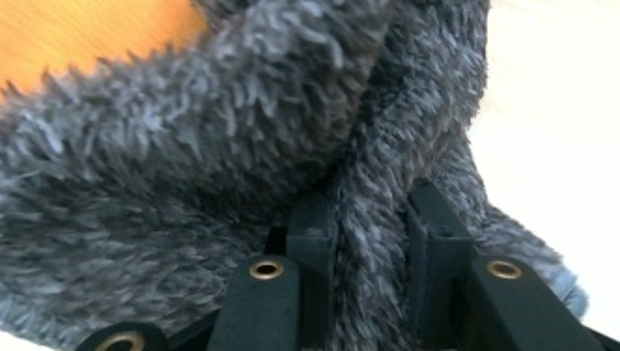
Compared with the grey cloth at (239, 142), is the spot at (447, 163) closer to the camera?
No
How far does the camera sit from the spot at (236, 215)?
~98 millimetres
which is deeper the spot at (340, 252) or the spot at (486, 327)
The spot at (340, 252)
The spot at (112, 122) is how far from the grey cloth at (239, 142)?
~26 millimetres
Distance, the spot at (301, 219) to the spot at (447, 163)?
~48 millimetres
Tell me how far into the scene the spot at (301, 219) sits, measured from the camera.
~82 millimetres
